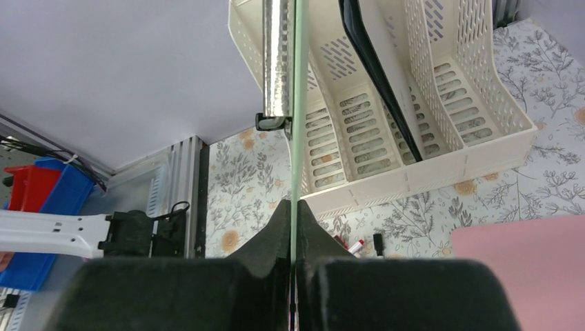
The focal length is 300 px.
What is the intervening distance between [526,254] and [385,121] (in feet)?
0.932

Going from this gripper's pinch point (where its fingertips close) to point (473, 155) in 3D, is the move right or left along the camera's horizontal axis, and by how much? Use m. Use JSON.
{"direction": "right", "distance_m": 0.238}

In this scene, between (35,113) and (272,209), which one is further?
(35,113)

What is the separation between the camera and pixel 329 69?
562mm

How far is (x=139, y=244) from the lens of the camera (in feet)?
1.623

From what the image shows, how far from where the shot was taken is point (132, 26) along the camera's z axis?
522 millimetres

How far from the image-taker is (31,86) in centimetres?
59.0

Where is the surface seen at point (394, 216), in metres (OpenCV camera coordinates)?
(0.156, 0.074, 0.465)

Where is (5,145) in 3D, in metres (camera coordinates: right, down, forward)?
(-0.626, -0.051, 0.637)

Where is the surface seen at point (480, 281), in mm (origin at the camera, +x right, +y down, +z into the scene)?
(20, 12, 31)

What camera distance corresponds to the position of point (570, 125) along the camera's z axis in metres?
0.429

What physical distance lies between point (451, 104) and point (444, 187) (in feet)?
0.528

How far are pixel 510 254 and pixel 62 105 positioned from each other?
2.812 feet

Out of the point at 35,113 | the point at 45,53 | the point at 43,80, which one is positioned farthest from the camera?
the point at 35,113

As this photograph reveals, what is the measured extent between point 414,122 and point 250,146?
35.5 centimetres

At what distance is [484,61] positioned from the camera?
0.439m

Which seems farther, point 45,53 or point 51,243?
point 45,53

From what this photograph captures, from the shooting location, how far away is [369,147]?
542 mm

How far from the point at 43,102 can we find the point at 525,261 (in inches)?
35.34

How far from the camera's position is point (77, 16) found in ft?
1.632

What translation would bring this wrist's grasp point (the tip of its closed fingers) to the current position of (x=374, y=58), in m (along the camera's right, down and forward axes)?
(0.073, -0.117, 0.119)

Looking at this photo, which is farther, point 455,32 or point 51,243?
point 455,32

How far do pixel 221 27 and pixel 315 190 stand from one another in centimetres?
34.6

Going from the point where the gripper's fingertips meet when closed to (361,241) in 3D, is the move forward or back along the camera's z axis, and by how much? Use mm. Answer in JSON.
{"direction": "forward", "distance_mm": 297}

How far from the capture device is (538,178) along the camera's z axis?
1.352 ft

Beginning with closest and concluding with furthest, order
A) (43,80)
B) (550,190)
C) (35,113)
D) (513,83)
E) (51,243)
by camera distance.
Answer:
(550,190), (51,243), (513,83), (43,80), (35,113)

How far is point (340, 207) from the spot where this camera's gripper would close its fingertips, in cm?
33.8
